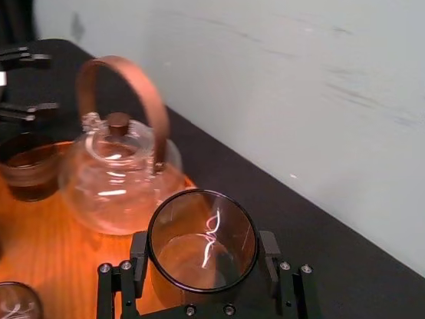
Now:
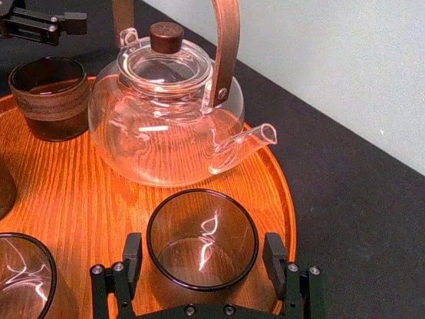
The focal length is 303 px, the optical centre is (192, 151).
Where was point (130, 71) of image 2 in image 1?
[92, 151]
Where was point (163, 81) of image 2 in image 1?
[117, 157]
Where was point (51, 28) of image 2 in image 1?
[29, 118]
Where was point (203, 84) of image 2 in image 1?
[146, 159]
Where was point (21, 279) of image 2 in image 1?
[11, 317]
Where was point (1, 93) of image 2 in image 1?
out of view
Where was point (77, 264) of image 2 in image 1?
[55, 301]
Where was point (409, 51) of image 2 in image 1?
[300, 120]
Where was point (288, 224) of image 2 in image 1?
hidden
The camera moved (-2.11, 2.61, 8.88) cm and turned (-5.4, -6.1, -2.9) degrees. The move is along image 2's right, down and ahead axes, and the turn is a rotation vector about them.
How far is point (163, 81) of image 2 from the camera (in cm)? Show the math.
In image 1: (117, 157)
Lens distortion: small
With the camera's turn undone = (117, 157) rotated by (5.4, 6.1, 2.9) degrees = (151, 126)
Parallax in y = 126 − 81 = 45 px
Pixels from centre = 126 − 151 = -25 px
Depth = (focal length × move down − pixels from centre × move ahead) ÷ parallax = (303 × 2.61 − (-25) × 8.88) ÷ 45 = (790.83 − (-222)) ÷ 45 = 1012.83 ÷ 45 = 22.5 cm
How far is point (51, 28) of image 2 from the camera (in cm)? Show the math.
In image 1: (29, 118)
Lens distortion: small
With the camera's turn undone = (29, 118) rotated by (5.4, 6.1, 2.9) degrees = (69, 84)
Parallax in y = 84 − 28 = 56 px
Pixels from centre = 84 − 151 = -67 px
Depth = (focal length × move down − pixels from centre × move ahead) ÷ parallax = (303 × 2.61 − (-67) × 8.88) ÷ 56 = (790.83 − (-594.96)) ÷ 56 = 1385.79 ÷ 56 = 24.7 cm
